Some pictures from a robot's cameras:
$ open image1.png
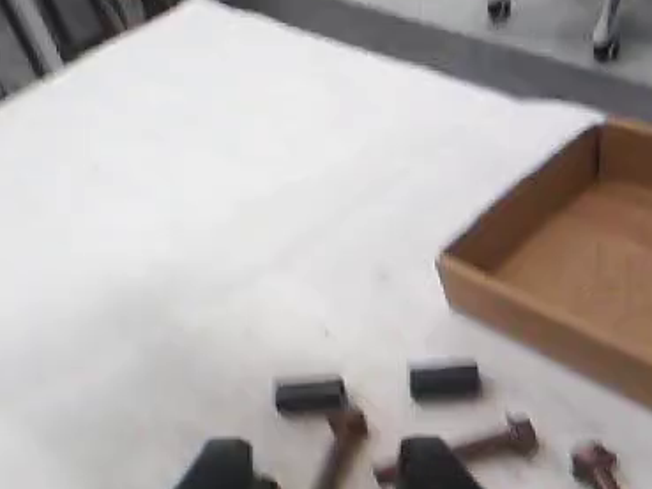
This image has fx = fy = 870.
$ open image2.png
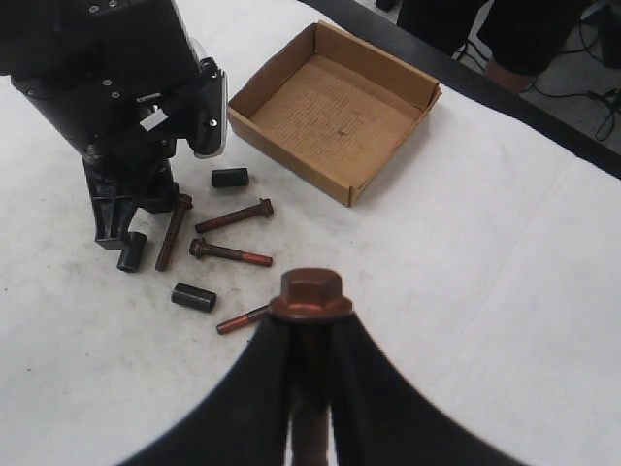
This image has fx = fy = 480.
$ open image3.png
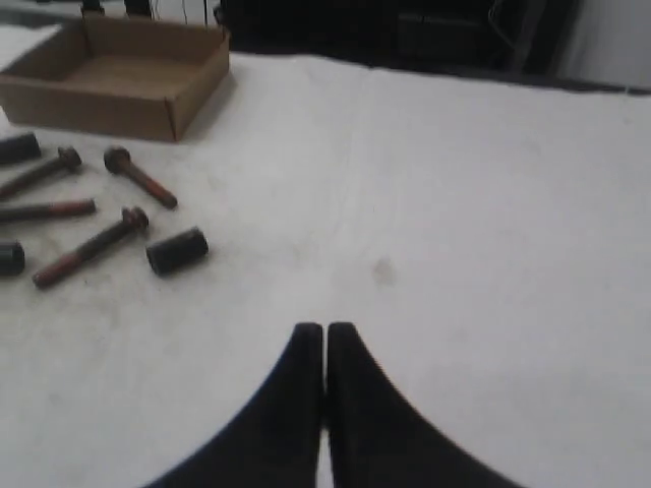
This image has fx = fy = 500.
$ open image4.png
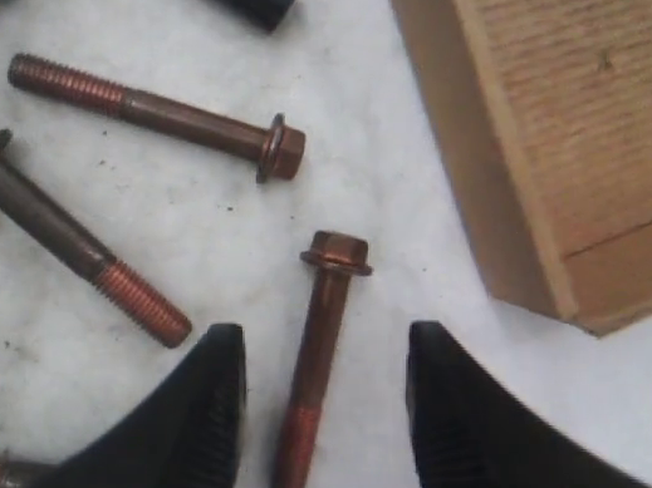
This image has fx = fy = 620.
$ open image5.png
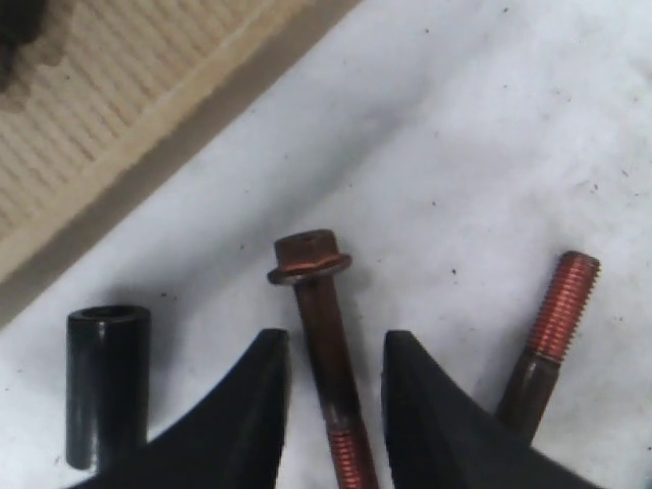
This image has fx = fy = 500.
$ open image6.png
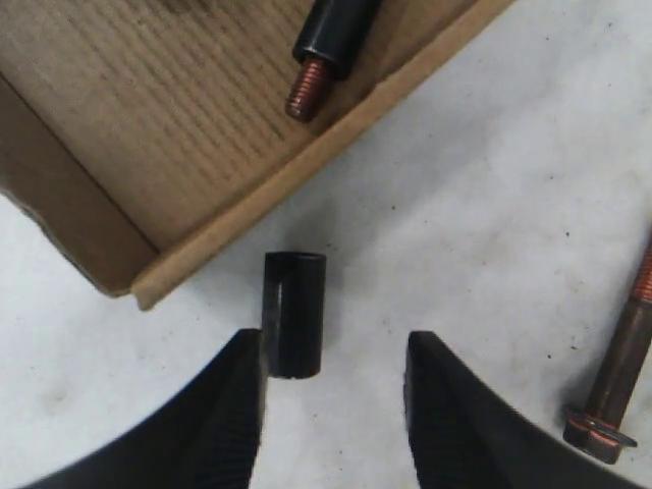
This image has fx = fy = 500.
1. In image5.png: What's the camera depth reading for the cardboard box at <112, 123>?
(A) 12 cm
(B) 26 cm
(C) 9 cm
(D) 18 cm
(A)
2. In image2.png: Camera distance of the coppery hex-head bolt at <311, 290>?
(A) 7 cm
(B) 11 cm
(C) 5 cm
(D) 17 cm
(B)
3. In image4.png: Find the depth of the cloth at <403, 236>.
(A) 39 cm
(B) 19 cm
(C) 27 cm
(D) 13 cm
(B)
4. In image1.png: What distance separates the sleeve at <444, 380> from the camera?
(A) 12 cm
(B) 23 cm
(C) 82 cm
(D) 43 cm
(D)
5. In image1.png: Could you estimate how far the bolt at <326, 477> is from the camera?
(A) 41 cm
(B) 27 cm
(A)
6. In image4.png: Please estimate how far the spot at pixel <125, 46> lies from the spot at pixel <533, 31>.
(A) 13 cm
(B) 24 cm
(A)
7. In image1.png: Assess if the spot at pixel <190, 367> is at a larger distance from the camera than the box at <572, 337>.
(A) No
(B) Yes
(B)
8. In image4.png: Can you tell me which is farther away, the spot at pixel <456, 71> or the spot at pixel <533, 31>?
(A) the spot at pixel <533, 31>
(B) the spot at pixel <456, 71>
(A)
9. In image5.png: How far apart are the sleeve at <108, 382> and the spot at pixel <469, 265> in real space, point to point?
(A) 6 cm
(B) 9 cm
(B)
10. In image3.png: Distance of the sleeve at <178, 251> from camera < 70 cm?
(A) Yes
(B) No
(A)
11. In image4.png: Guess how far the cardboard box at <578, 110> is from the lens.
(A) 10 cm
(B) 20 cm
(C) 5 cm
(B)
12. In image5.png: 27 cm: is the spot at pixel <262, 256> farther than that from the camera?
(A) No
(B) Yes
(A)
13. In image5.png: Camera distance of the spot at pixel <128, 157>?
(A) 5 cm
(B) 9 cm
(B)
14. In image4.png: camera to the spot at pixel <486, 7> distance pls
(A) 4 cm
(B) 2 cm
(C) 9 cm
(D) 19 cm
(D)
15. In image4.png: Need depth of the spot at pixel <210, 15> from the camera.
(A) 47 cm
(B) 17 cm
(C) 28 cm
(B)
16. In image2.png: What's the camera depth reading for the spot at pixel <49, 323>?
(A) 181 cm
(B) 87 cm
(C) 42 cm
(C)
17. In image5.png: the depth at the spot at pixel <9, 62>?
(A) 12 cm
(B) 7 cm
(A)
